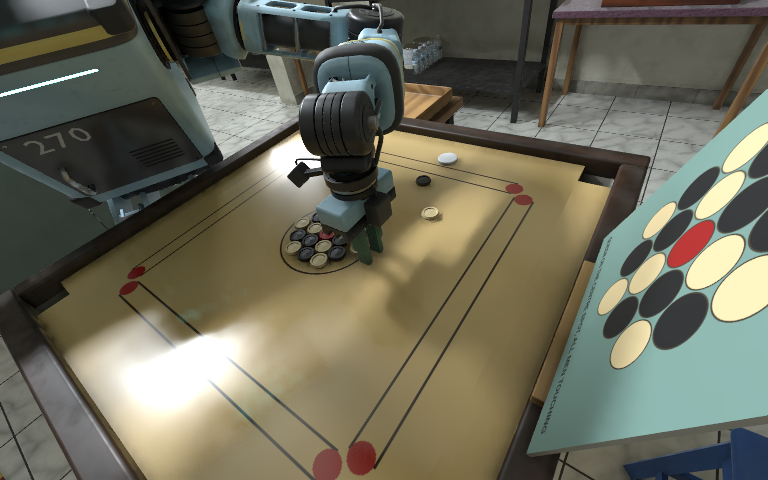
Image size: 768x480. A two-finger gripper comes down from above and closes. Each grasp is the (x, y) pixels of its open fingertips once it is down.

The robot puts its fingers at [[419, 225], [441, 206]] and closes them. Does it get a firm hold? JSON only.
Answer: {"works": true}

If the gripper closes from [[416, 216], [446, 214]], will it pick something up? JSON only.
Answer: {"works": true}

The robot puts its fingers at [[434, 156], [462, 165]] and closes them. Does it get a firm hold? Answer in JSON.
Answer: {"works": true}

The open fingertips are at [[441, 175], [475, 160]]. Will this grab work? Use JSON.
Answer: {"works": false, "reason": "misses"}

